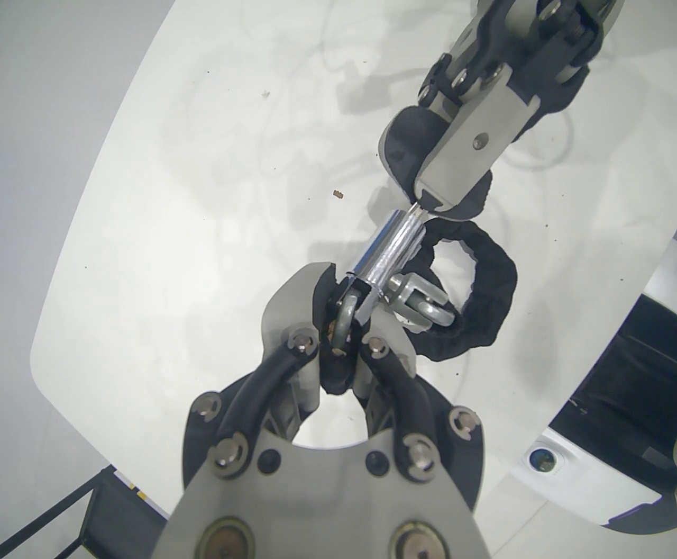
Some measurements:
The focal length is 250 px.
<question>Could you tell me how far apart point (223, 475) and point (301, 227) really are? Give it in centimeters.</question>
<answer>23.5 centimeters</answer>
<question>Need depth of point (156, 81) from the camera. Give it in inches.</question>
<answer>11.6 inches</answer>
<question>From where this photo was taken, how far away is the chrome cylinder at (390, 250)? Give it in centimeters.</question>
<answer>10.1 centimeters</answer>
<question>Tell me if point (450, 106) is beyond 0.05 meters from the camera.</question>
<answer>yes</answer>
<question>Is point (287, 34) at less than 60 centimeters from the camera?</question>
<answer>yes</answer>
